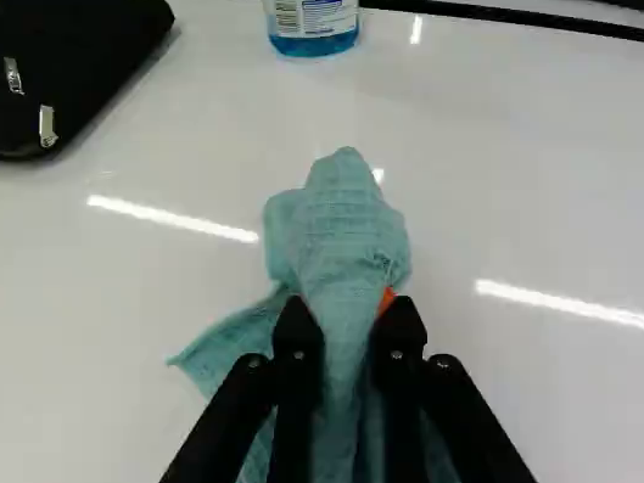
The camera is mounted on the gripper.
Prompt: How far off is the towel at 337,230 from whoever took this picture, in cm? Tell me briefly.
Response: The towel at 337,230 appears at a camera distance of 16.6 cm.

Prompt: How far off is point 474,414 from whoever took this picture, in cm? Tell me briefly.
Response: Point 474,414 appears at a camera distance of 9.8 cm.

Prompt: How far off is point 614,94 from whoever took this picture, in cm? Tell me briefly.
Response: Point 614,94 appears at a camera distance of 29.1 cm.

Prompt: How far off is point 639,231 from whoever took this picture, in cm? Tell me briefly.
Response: Point 639,231 appears at a camera distance of 21.2 cm.

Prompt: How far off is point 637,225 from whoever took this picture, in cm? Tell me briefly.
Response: Point 637,225 appears at a camera distance of 21.5 cm.

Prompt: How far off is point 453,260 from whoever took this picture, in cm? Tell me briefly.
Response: Point 453,260 appears at a camera distance of 21.3 cm.

